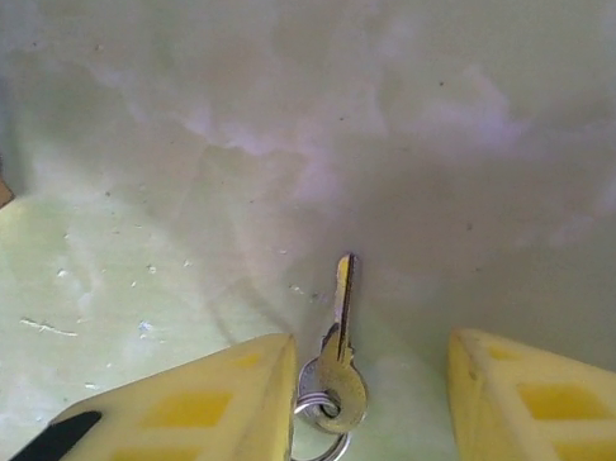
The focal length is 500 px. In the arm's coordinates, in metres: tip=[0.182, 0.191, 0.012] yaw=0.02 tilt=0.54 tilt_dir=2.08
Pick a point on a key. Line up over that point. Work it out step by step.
Key: at (341, 343)
Spot straight below the gripper: (378, 347)
Gap right in the image ≈ -0.007 m
Gap up in the image ≈ 0.000 m
Image right, in the arm's axes = (cos(yaw), sin(yaw)) = (cos(0.02), sin(0.02)) = (1.000, 0.020)
Image up, in the arm's axes = (-sin(yaw), cos(yaw)) = (-0.020, 1.000)
Move = gap right × image right + gap up × image up = -0.007 × (1.000, 0.020) + 0.000 × (-0.020, 1.000) = (-0.007, 0.000) m
New position = tip + move = (0.182, 0.191) + (-0.007, 0.000) = (0.175, 0.191) m
Distance to move = √((-0.007)² + 0.000²) = 0.007 m
Lined up to begin with (within 0.02 m)? 0.007 < 0.02, so yes
